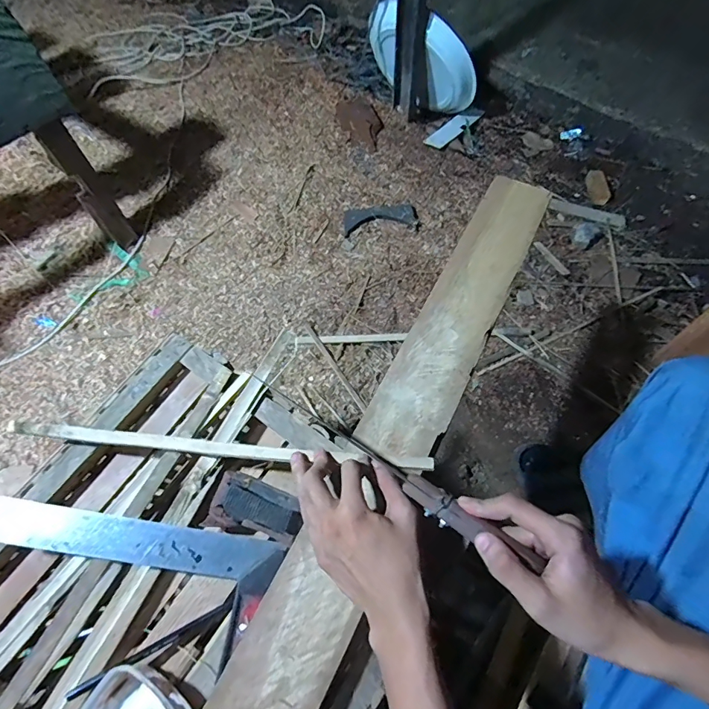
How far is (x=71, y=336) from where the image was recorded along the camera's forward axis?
1.026 meters

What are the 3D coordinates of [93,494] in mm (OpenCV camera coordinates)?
(-299, 160, 483)

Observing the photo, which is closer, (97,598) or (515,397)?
(97,598)

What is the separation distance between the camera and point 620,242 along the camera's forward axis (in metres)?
1.150

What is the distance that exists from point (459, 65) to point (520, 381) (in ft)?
2.951

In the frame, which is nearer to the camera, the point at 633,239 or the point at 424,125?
the point at 633,239

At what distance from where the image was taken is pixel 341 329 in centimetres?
100.6

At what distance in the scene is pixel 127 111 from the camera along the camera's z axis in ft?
4.760

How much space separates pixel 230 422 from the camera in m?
0.471

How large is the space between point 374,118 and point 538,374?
3.107 feet

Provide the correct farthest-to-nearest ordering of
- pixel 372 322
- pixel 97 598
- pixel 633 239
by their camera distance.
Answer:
pixel 633 239
pixel 372 322
pixel 97 598

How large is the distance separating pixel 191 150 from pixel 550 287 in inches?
45.67

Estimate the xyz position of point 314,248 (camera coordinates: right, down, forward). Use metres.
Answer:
(-0.106, -0.283, 1.125)

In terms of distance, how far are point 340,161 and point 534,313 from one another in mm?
732

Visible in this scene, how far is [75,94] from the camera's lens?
1.504 metres

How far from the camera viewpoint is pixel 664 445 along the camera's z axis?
0.436 meters

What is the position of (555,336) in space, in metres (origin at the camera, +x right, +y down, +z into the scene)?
(0.462, -0.040, 0.972)

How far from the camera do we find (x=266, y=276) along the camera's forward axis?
3.574 feet

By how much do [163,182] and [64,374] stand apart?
2.133ft

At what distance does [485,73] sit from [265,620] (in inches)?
66.69

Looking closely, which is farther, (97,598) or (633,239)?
(633,239)

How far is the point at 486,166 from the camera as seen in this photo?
1312 mm

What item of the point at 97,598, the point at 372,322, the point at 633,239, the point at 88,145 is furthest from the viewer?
the point at 88,145
